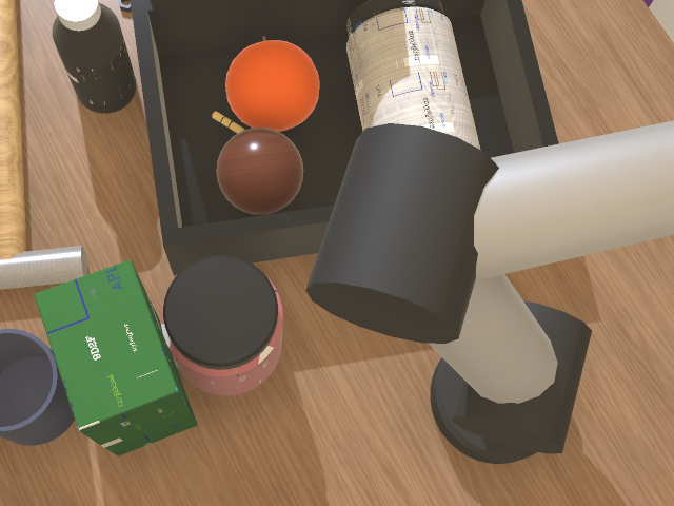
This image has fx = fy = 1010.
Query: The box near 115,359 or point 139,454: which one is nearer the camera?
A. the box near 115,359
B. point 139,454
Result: A
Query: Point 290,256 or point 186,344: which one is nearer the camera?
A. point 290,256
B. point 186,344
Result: B
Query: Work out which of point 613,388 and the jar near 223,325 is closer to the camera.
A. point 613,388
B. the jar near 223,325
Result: B
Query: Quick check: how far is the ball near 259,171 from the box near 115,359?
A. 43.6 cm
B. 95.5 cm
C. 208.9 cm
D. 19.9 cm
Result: D
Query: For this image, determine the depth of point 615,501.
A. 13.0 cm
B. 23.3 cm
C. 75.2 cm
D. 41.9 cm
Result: C
